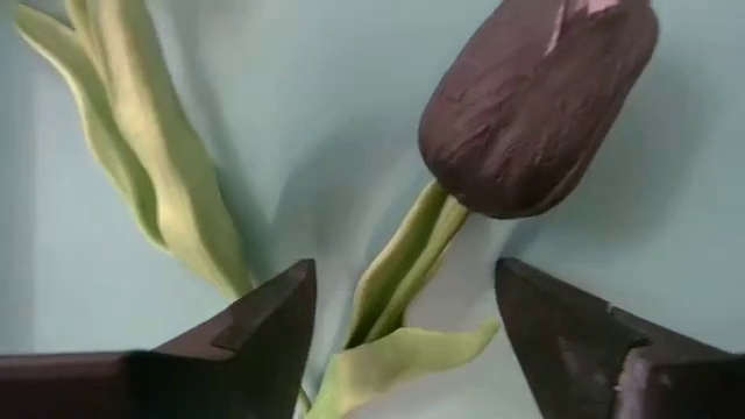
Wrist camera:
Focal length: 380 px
TCP lateral offset to the bud: right 1.5 cm
lateral and vertical gripper move to the long green leaf at pixel <414, 353>: left 0.1 cm and down 1.6 cm
